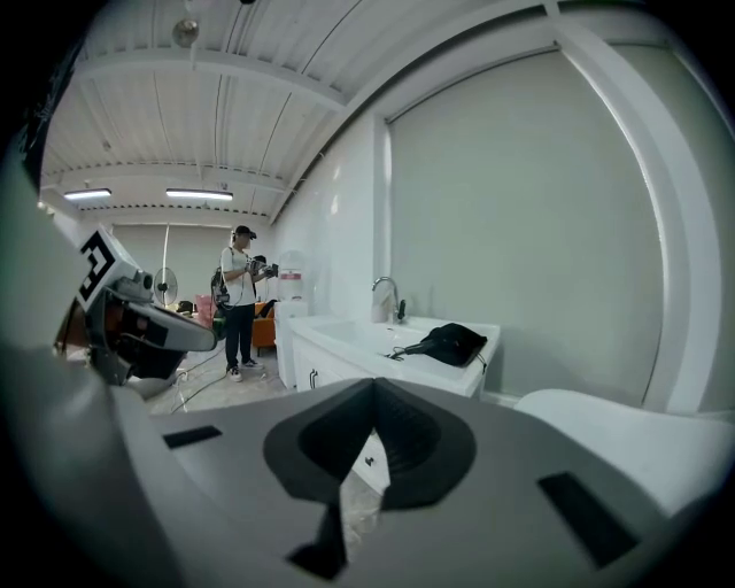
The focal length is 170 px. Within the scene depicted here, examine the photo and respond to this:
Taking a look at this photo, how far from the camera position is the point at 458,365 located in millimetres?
414

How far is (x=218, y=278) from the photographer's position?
58.48 inches

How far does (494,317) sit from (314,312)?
176.9 centimetres

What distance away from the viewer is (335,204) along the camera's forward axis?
162.8cm

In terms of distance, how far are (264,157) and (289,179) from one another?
637 mm

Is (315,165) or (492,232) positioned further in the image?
(315,165)

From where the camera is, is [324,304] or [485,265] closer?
[485,265]

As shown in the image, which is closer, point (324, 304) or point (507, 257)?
point (507, 257)

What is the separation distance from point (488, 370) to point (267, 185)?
3.777 metres

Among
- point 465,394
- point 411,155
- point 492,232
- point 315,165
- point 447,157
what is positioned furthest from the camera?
point 315,165

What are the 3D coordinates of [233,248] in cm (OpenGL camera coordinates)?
(-140.6, 42.4, -146.6)

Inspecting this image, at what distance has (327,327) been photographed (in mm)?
961

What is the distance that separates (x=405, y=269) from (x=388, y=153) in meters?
1.072

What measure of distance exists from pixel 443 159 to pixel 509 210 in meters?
0.571

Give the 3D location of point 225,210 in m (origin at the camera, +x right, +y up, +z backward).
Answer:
(-3.815, 2.076, -3.491)

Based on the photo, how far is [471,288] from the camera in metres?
0.849

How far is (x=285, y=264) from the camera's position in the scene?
1581 mm

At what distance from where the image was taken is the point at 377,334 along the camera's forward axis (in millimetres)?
959

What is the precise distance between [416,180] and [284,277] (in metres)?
1.421

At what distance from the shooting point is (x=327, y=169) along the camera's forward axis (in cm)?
185.1

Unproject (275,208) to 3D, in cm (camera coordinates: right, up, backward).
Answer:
(-231.4, 195.5, -360.2)

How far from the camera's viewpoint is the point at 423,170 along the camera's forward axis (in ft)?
3.470

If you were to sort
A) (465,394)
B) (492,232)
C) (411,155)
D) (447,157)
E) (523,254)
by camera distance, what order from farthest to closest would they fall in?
(411,155), (447,157), (492,232), (523,254), (465,394)
